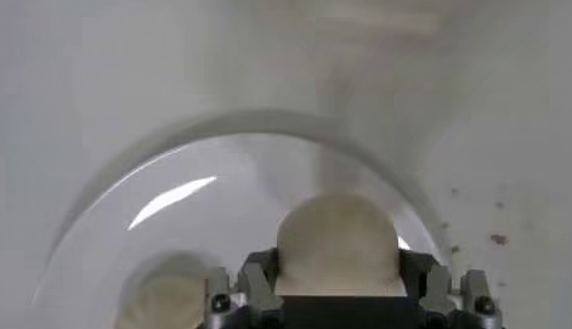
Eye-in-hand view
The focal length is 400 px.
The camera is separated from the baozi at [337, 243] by 21.5 centimeters.
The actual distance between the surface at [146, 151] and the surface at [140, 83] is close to 5.6 centimeters.
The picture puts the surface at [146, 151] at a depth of 33.4 centimeters.
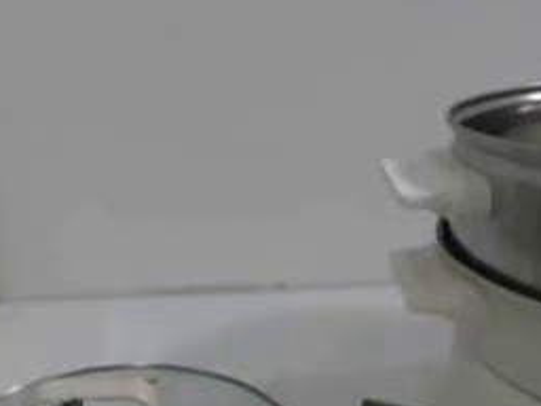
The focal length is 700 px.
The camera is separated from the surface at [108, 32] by 66.8 centimeters.
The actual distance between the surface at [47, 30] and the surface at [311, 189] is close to 30.4 centimeters.
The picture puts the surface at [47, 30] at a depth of 66.4 centimeters.
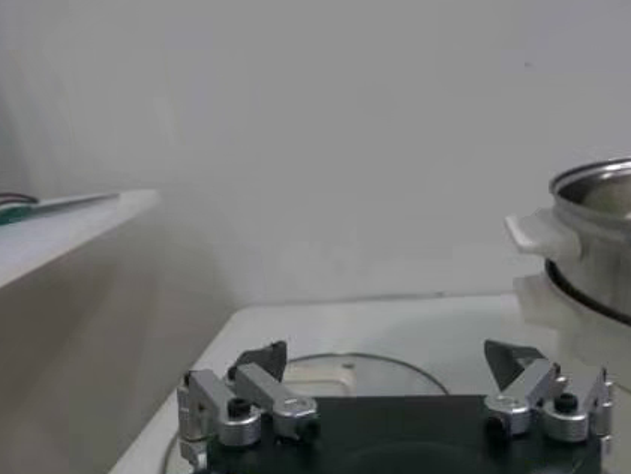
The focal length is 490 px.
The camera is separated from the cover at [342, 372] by 46.3 centimeters.
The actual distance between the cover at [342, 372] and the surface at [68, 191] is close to 56.8 centimeters.
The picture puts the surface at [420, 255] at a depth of 73.0 centimeters.
